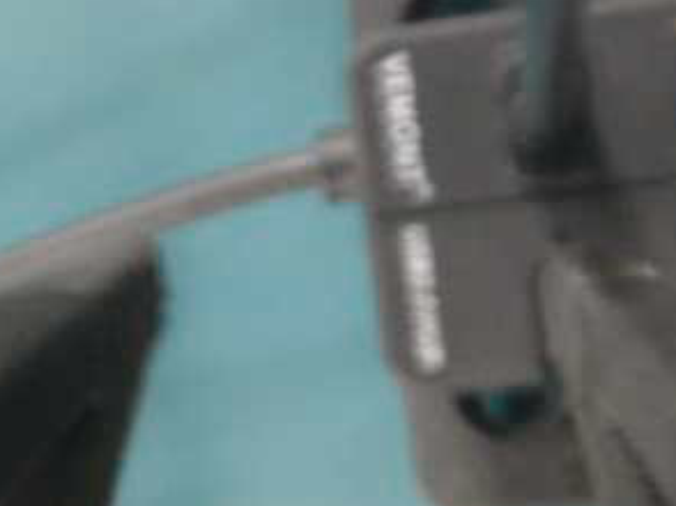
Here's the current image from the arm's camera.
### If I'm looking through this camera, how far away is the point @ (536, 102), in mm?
173

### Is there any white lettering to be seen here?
Yes, there is.

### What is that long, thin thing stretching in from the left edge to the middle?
It looks like a grey cable.

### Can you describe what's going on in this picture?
A blurry close-up shows a dark grey device with white lettering on the right, with a grey cable running from it toward the left. The background is a plain light blue-green surface, and a dark, blurry shape pokes in at the lower left.

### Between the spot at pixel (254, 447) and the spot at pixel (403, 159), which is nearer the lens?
spot at pixel (403, 159)

